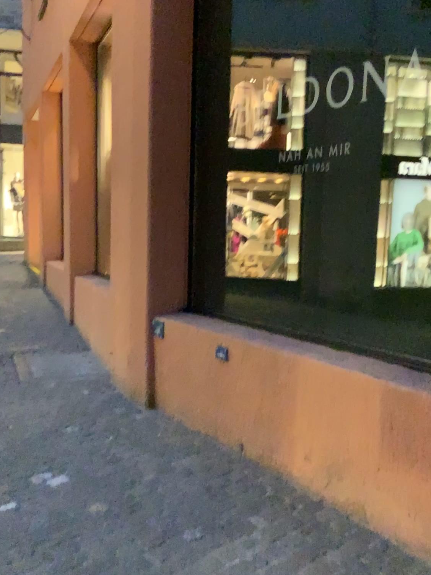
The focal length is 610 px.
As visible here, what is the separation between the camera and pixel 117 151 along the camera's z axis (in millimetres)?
4453

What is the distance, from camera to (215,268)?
159 inches

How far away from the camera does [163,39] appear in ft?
13.0

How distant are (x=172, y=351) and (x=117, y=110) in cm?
178

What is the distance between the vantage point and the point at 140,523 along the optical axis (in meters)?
2.61

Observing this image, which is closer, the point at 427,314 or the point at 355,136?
the point at 427,314

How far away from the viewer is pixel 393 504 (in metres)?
2.45

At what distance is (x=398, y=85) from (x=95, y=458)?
244cm

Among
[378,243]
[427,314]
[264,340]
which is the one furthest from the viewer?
[264,340]

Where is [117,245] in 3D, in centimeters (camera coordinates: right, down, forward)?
(-72, -31, 454)

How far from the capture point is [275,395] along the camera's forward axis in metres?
3.08

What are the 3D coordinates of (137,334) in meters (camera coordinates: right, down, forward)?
(-0.54, 0.33, 4.26)

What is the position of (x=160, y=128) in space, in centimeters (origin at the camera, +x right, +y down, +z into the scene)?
(-36, -104, 400)

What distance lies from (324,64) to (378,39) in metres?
0.36

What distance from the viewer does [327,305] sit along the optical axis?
3161 mm

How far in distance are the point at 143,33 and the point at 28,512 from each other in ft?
9.63

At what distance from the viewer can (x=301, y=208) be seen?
10.8ft

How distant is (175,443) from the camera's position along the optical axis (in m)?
3.55

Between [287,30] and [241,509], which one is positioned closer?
[241,509]

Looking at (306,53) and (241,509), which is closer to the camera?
(241,509)

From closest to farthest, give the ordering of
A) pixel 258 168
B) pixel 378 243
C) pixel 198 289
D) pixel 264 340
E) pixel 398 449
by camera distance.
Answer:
pixel 398 449 < pixel 378 243 < pixel 264 340 < pixel 258 168 < pixel 198 289

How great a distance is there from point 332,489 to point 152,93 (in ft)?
8.72

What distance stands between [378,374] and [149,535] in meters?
1.17
